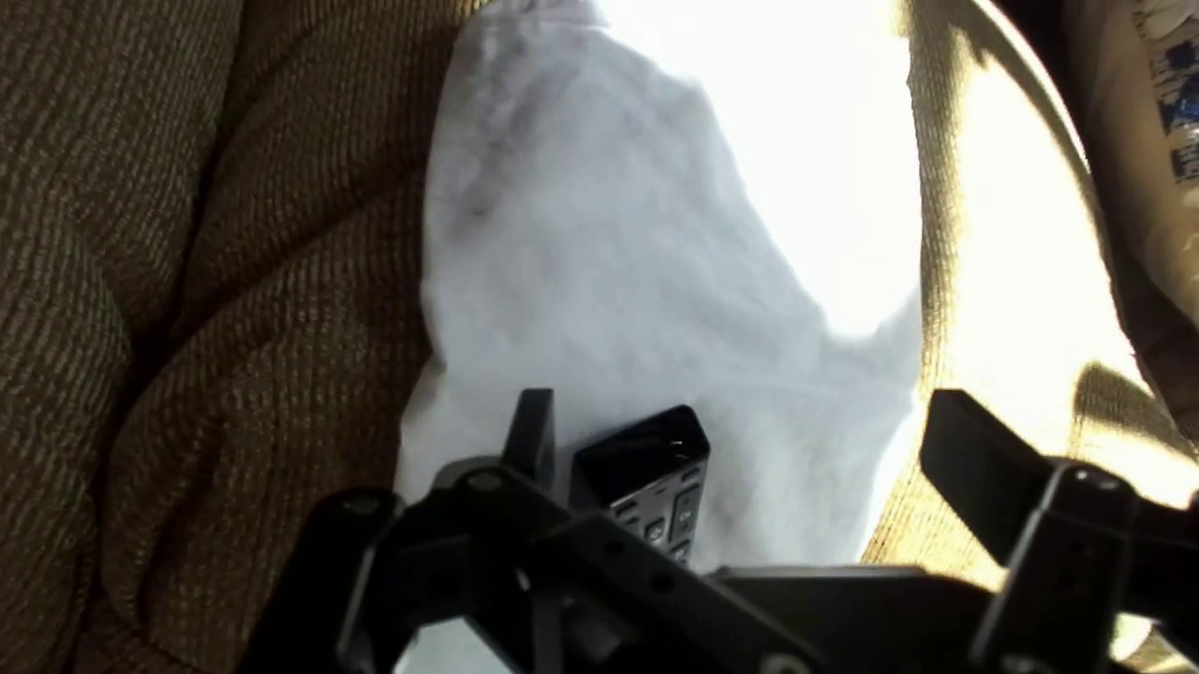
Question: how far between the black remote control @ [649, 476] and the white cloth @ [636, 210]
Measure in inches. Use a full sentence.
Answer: The estimated distance from the white cloth @ [636, 210] to the black remote control @ [649, 476] is 3 inches.

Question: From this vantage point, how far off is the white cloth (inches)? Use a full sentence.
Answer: The white cloth has a depth from the camera of 9 inches.

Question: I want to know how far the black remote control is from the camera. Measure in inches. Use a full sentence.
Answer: The range from the camera to the black remote control is 8 inches.

